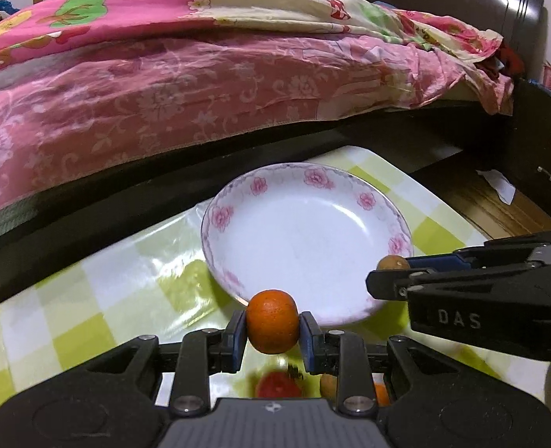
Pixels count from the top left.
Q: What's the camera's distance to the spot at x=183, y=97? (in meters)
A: about 0.245 m
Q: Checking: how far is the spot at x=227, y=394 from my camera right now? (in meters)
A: about 0.174 m
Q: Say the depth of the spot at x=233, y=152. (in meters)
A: about 0.306 m
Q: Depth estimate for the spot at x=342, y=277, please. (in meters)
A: about 0.244 m
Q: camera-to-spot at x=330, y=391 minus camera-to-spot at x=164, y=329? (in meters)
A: about -0.038 m
